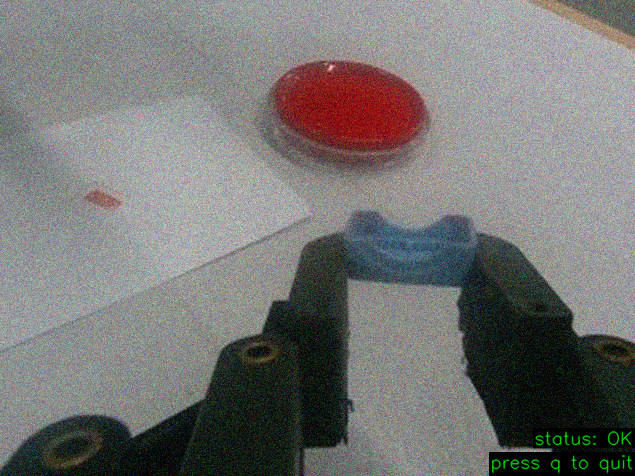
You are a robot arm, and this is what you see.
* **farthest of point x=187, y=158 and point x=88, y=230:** point x=187, y=158
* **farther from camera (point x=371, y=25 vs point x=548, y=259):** point x=371, y=25
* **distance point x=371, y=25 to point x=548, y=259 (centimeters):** 21.9
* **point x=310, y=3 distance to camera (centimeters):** 35.2
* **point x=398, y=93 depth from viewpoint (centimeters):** 25.0
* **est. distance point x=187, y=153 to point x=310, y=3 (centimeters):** 19.1
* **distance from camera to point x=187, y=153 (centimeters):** 22.3
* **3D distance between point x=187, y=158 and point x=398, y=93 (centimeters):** 11.0
